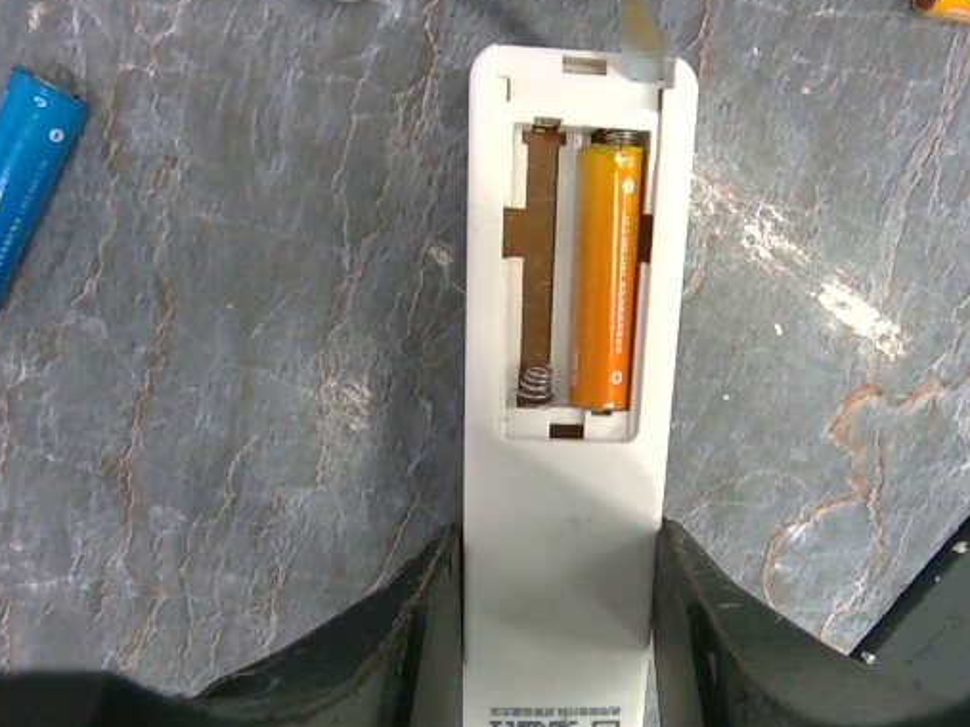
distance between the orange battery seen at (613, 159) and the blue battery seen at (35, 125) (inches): 3.6
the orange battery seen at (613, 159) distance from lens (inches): 4.5
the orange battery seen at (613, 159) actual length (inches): 1.7
